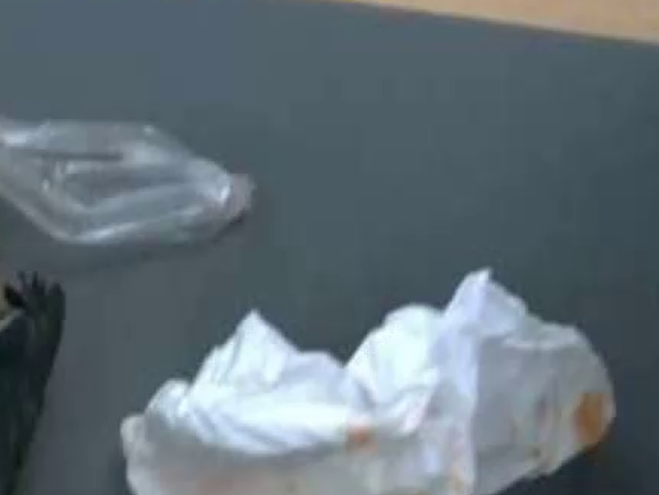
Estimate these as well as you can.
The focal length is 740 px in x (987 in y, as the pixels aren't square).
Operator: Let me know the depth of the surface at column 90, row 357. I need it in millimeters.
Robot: 146 mm
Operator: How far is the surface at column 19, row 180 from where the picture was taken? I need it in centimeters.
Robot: 16.1 cm
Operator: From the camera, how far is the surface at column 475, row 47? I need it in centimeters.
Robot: 20.5 cm
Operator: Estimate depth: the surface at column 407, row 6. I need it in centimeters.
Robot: 21.6 cm
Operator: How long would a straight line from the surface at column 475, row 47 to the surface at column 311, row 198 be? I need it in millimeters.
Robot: 64 mm
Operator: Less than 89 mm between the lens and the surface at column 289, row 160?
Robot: no
